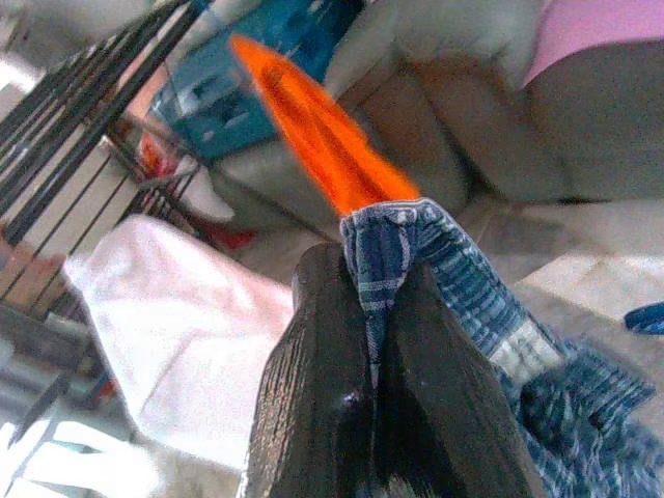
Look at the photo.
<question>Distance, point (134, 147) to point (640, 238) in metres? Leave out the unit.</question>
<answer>1.315</answer>
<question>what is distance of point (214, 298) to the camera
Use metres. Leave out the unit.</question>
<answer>0.528</answer>
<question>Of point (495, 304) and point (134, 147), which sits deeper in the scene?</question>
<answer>point (134, 147)</answer>
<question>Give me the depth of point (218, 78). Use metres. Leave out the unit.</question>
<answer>0.957</answer>
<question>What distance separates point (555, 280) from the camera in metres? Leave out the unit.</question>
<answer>0.877</answer>
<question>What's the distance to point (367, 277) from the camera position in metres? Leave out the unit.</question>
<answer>0.071</answer>
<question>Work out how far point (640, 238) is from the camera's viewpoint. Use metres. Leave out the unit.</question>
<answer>0.826</answer>
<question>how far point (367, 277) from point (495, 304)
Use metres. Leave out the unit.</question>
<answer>0.046</answer>
